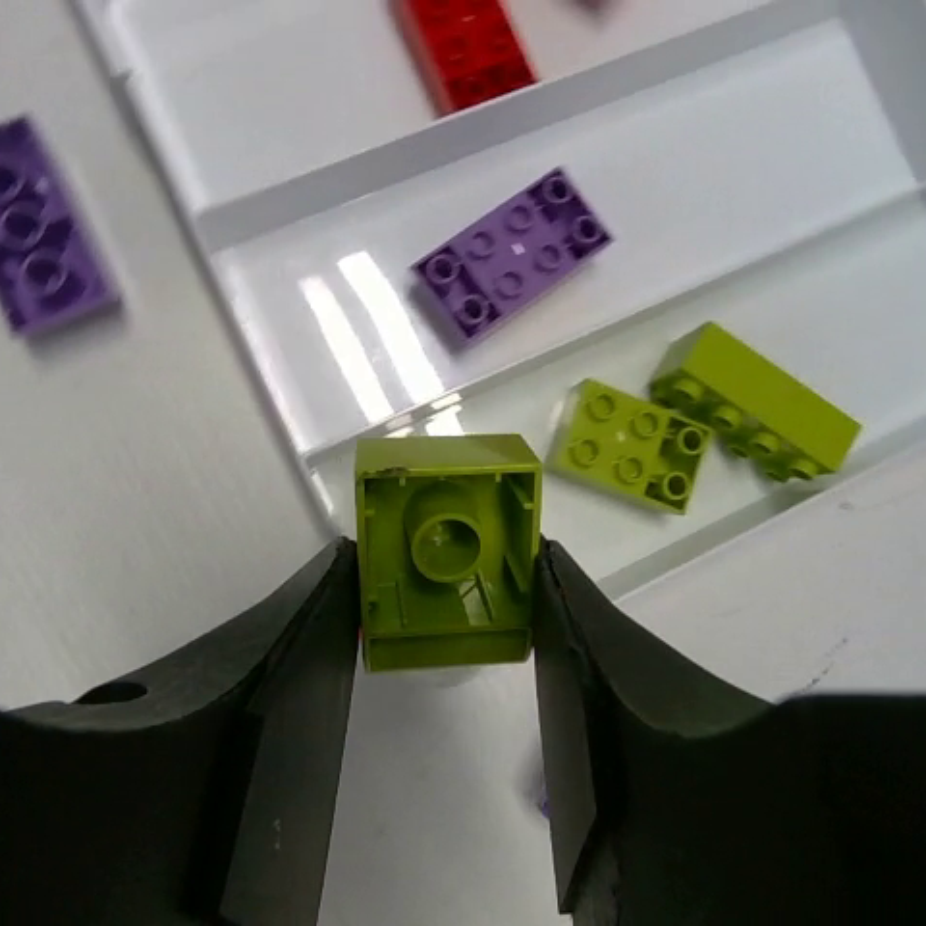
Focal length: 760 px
Prompt: In a frame centered on the yellow-green brick at (714, 377) with image x pointing right, is the x coordinate of the purple lego at (49, 278) negative or positive?
1. positive 2. negative
Response: 2

Prompt: If this image were projected onto a thin translucent screen, which side of the red lego at (465, 43) would the purple lego at (49, 278) seem to be on, left or right, to someone standing behind the screen?
1. left 2. right
Response: 2

Prompt: Were the yellow-green brick at (714, 377) moved across to the gripper's other side, would it appear left of the gripper in the image?
1. yes 2. no
Response: 1

